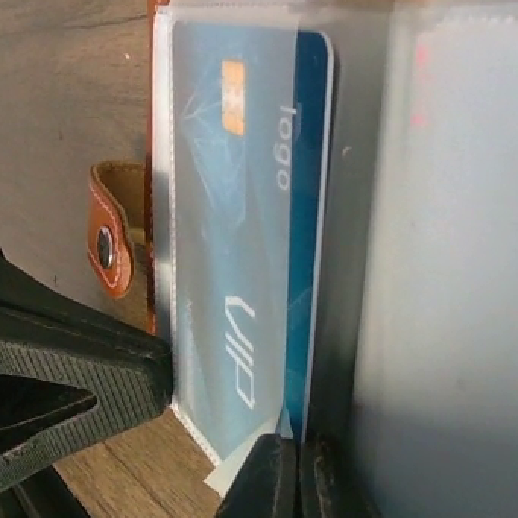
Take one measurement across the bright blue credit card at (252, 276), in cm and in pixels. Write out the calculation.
Physical size ≈ 6.9 cm
Endpoints: (252, 26), (252, 430)
Size in pixels = 430 − 26 = 404 px
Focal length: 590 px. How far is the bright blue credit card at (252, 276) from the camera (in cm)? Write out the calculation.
Distance from the camera = focal length × physical size ÷ size in pixels = 590 × 6.9 ÷ 404 = 10.1 cm
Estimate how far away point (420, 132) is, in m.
0.079
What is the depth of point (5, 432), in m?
0.151
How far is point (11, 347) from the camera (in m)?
0.130
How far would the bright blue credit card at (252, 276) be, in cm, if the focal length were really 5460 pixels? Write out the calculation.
Distance from the camera = focal length × physical size ÷ size in pixels = 5460 × 6.9 ÷ 404 = 93.3 cm
